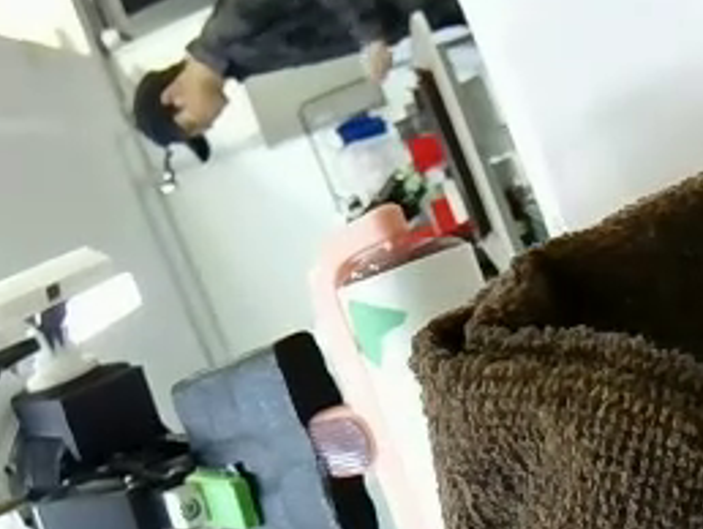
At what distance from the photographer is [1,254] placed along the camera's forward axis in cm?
370.4

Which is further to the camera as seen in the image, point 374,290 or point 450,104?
point 450,104

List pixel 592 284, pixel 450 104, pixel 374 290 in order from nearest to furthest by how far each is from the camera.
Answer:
pixel 592 284, pixel 374 290, pixel 450 104

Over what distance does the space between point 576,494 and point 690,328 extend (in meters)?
0.03

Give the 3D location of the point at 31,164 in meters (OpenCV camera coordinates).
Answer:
(-1.435, -0.481, 4.338)

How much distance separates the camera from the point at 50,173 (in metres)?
4.51

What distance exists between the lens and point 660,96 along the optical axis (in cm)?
33.3

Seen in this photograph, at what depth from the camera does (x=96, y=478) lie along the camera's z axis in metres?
0.43

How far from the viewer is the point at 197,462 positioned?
1.295 ft

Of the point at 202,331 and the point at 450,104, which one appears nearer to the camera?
the point at 450,104

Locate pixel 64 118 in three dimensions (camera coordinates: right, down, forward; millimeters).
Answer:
(-1470, -784, 4978)

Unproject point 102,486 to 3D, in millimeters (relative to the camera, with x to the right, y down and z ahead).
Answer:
(-110, 96, 420)

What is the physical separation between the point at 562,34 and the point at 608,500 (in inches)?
10.82

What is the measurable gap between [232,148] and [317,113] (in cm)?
52.0

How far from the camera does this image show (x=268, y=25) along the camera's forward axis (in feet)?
7.72

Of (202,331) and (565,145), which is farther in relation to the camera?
(202,331)

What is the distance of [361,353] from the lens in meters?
0.30

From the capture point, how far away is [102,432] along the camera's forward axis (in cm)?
45.0

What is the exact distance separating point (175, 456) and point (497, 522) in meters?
0.32

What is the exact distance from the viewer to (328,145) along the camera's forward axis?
5.66 metres

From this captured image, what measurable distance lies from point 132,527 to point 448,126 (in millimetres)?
1671

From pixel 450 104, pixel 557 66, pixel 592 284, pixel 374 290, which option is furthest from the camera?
pixel 450 104

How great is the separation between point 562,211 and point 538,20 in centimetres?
7.0
